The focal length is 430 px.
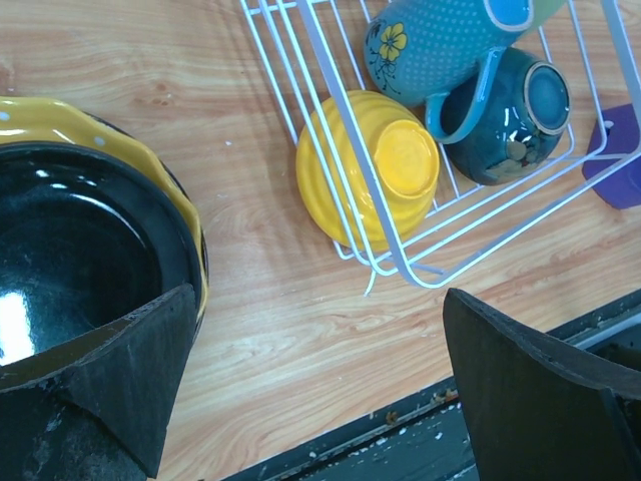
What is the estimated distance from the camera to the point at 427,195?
12.63 inches

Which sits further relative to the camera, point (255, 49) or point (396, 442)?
point (396, 442)

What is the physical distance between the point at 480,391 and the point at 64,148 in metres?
0.234

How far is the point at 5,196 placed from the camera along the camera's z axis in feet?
0.738

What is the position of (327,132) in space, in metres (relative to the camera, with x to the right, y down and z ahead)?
(0.004, -0.066, 0.268)

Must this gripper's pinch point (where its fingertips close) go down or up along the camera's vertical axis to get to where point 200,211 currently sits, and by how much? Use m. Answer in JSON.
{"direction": "up", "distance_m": 0.039}

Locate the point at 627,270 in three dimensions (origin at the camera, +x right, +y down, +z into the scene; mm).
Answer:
(403, 39, 559)

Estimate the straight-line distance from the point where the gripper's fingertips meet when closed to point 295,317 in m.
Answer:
0.194

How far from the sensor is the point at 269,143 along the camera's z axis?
1.103 feet

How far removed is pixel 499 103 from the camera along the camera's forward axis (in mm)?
342

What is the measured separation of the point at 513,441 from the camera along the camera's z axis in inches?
3.74

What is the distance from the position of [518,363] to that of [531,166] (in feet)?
1.072

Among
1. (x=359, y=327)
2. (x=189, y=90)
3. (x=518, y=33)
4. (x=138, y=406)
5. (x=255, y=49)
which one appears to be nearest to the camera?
(x=138, y=406)

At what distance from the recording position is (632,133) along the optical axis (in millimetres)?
497

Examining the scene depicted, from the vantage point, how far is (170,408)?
0.126 m

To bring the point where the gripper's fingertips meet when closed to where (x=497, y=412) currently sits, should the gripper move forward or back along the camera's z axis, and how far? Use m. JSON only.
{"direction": "back", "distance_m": 0.046}

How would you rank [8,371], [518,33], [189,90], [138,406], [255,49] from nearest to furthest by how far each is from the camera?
[8,371], [138,406], [518,33], [189,90], [255,49]

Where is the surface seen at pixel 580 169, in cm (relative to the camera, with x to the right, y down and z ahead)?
(31.7, -8.6, 52.2)

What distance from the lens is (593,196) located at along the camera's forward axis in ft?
1.748

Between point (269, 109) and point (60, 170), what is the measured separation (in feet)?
0.519

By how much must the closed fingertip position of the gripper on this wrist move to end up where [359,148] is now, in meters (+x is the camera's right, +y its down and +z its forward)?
(0.022, -0.070, 0.091)

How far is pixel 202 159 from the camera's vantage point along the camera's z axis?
312 millimetres

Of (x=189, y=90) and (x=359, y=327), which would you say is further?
(x=359, y=327)

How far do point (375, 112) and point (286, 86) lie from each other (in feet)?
0.274

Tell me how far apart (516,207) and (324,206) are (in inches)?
10.28

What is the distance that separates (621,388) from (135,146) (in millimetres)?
259

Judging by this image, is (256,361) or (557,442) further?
(256,361)
